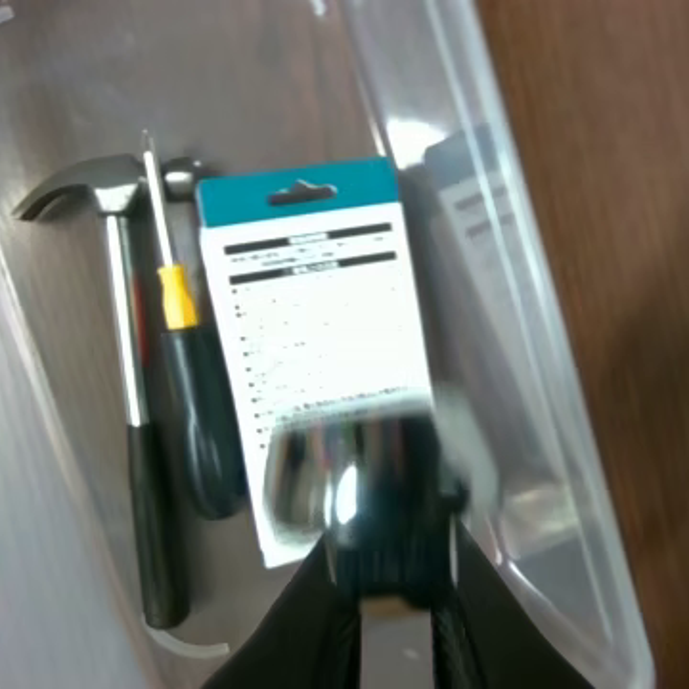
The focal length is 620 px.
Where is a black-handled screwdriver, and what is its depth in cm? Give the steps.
Pixel: (209, 439)
Opposite edges: (150, 137), (222, 517)
Apparent size = sqrt((222 - 150)^2 + (517 - 137)^2) = 387 px
Actual size: about 15.4 cm
Distance = focal length * actual size / apparent size = 620 * 15.4 / 387 = 24.7 cm
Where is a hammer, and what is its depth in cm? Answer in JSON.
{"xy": [106, 178], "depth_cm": 23.1}
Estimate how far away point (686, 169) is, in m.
0.293
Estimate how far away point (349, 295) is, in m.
0.239
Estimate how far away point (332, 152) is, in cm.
26.3
